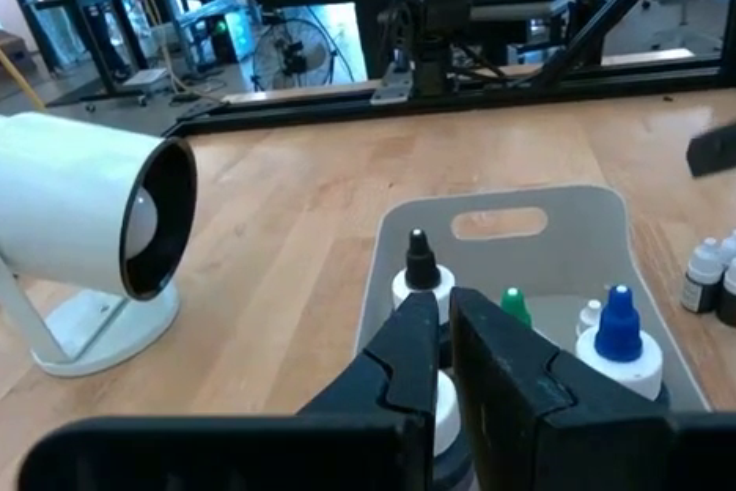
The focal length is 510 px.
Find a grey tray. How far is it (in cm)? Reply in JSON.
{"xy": [566, 262], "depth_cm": 32.7}
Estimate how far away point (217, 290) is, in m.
0.41
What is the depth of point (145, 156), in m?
0.30
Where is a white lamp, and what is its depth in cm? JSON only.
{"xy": [52, 199], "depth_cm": 28.2}
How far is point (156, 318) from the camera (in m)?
0.37
